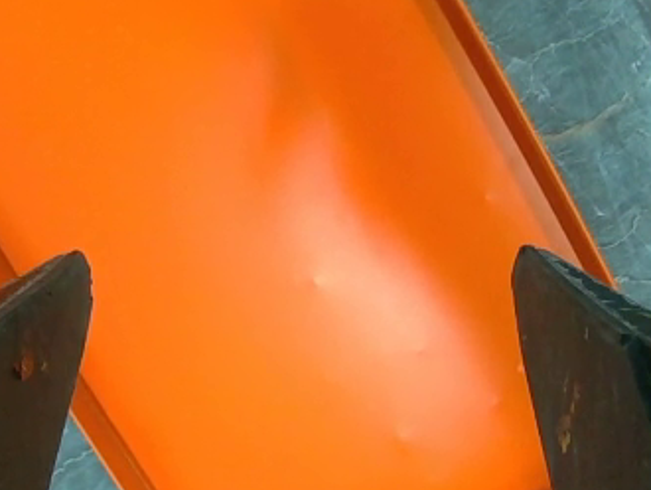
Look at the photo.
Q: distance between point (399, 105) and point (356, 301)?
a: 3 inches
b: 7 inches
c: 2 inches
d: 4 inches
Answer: a
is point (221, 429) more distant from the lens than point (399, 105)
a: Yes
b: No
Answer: a
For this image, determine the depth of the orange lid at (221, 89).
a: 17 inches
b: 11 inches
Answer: b
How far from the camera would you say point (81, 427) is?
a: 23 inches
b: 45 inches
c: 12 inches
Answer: c
